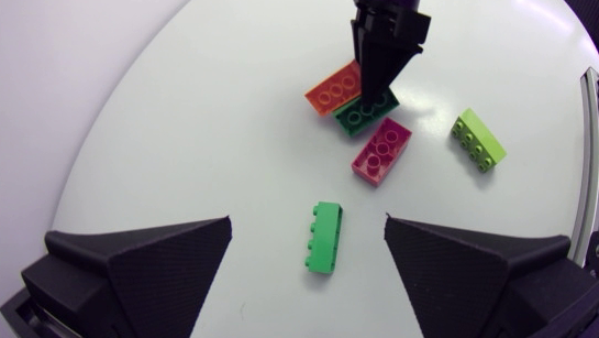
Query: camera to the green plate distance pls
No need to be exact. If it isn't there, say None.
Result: None
Query: Do you have the green brick in sight? Answer yes or no.
Result: Yes.
Query: Point to a lime-green brick. If it isn't there, say None.
Result: (479, 141)
